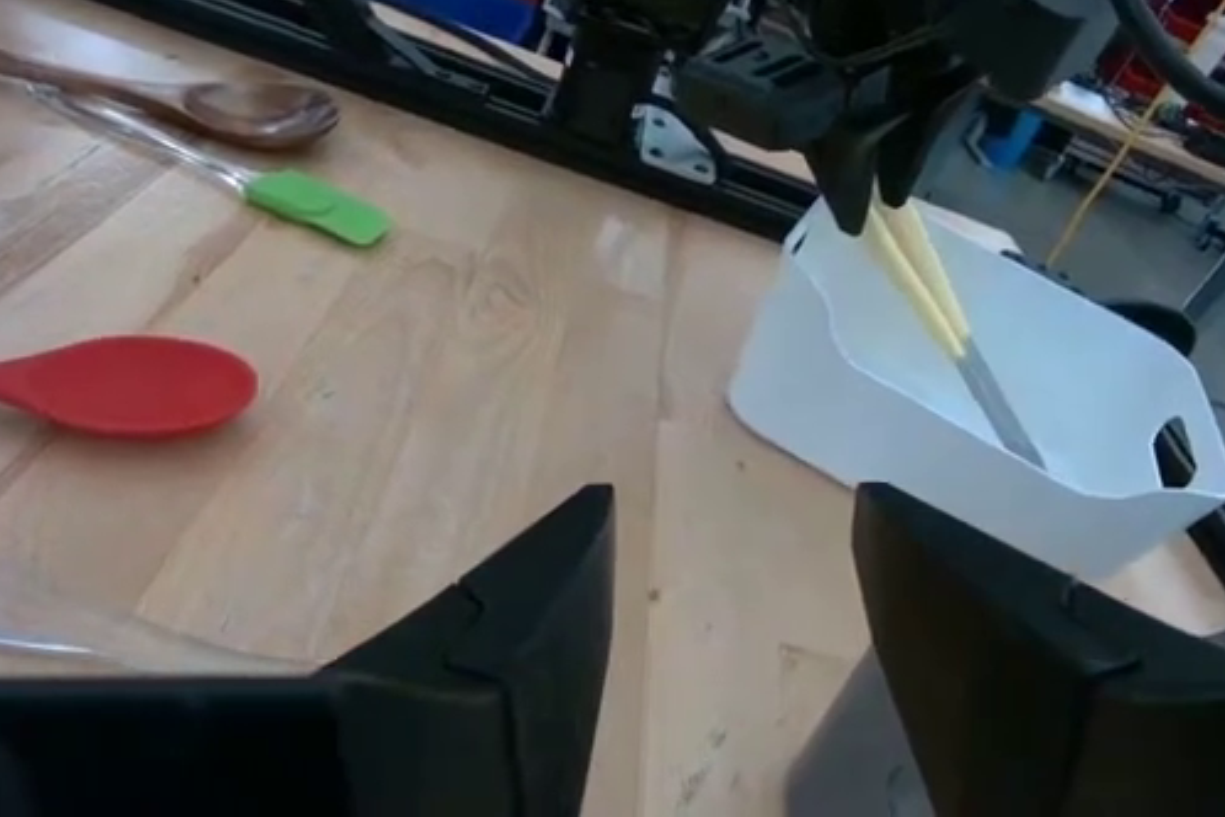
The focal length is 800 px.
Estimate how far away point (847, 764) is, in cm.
20.5
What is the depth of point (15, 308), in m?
0.263
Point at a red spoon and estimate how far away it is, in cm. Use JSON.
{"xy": [129, 387], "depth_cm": 24.0}
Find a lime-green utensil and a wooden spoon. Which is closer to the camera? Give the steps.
Lime-green utensil: at (289, 193), depth ≈ 35.7 cm
Wooden spoon: at (261, 114), depth ≈ 39.4 cm
Depths: 35.7 < 39.4
Closer to the camera: lime-green utensil
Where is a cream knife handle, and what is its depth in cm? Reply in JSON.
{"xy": [884, 247], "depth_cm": 36.8}
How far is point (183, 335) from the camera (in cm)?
28.1
